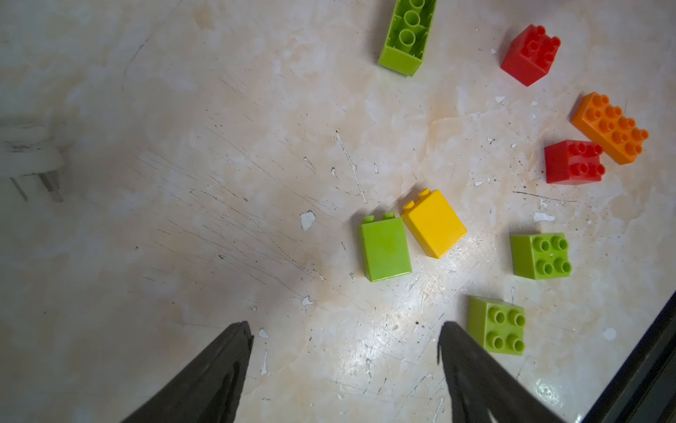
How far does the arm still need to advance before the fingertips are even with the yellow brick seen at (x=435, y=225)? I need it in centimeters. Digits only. 8.8
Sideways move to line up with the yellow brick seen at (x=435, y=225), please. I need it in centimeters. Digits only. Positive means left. -7.1
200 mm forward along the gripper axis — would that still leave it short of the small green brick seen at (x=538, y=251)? no
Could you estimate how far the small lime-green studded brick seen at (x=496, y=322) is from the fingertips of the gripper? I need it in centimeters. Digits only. 13.5
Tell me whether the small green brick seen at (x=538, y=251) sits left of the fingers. no
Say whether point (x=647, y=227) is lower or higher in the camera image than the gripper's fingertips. higher
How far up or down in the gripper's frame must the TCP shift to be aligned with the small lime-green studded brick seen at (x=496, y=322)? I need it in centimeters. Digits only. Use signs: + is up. -5.8
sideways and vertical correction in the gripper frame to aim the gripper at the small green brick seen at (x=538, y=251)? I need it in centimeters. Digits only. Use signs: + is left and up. (-15.3, -2.5)
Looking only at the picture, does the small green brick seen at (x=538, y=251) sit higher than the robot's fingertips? yes
